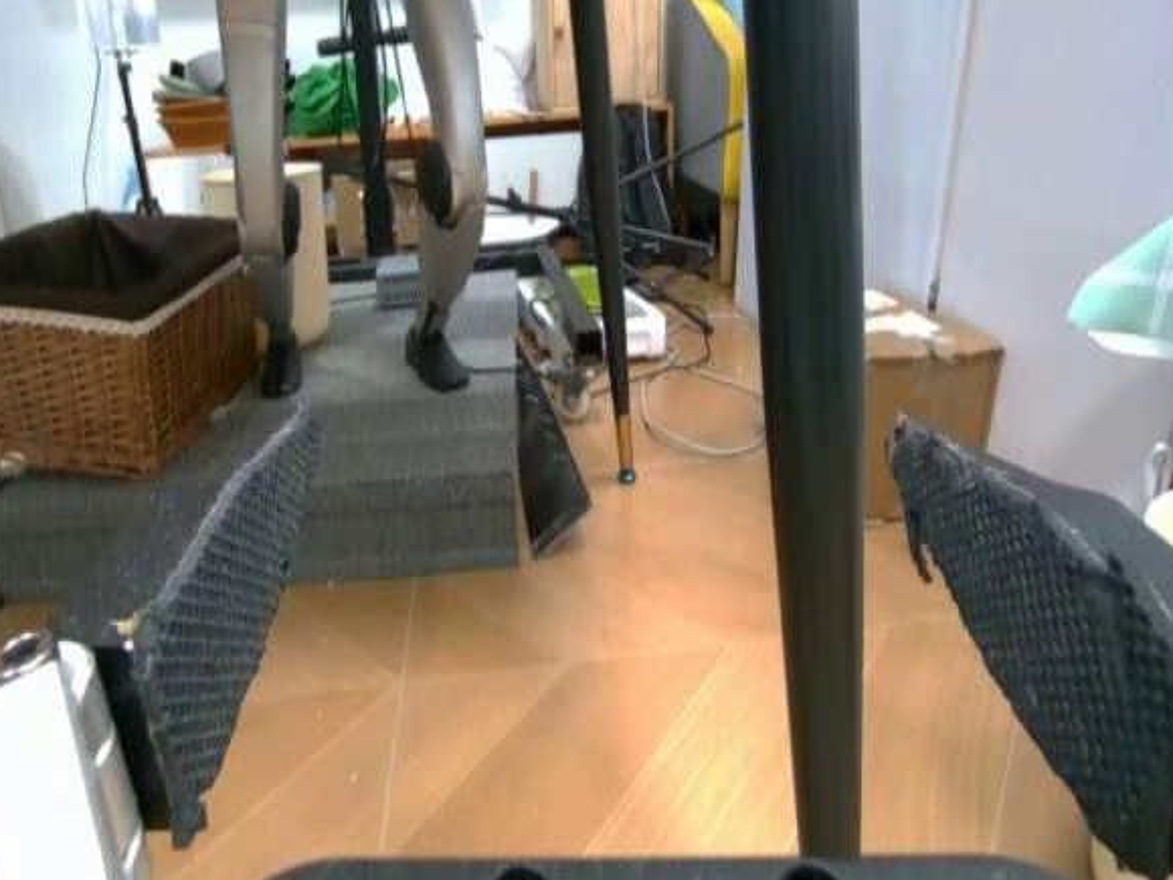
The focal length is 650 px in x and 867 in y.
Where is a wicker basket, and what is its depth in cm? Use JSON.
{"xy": [83, 336], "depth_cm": 90.1}
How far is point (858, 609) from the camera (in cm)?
34.4
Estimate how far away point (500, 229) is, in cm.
216.6
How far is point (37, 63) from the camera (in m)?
2.338
